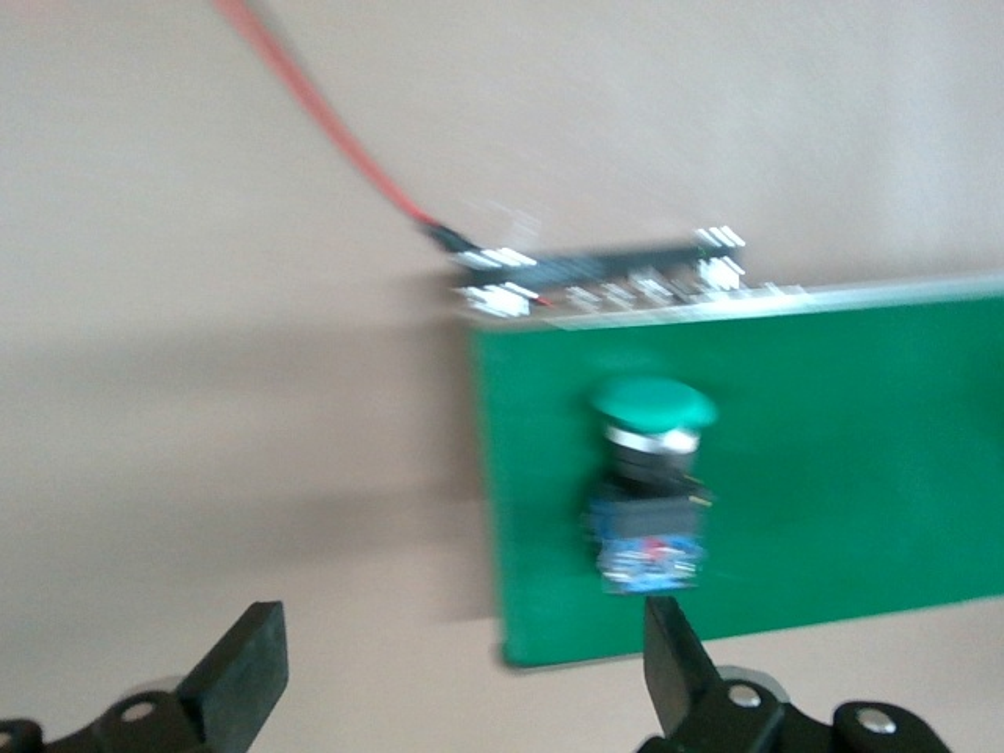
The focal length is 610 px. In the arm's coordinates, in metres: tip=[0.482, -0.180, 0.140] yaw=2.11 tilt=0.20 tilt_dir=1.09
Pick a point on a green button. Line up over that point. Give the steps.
Green button: pixel (639, 403)
Going straight down, the gripper lands at: (454, 431)
Gap right in the picture ≈ 0.069 m
Gap up in the picture ≈ 0.034 m
Picture right, in the arm's axes = (cos(yaw), sin(yaw)) = (cos(2.11), sin(2.11)) = (-0.513, 0.858)
Picture up, in the arm's axes = (-sin(yaw), cos(yaw)) = (-0.858, -0.513)
Move = gap right · picture right + gap up · picture up = 0.069 · (-0.513, 0.858) + 0.034 · (-0.858, -0.513) = (-0.065, 0.042) m
Target = tip + move = (0.482, -0.180) + (-0.065, 0.042) = (0.417, -0.138) m
Distance to move = √((-0.065)² + 0.042²) = 0.077 m
Lined up to begin with (within 0.02 m)? 0.077 ≥ 0.02, so no
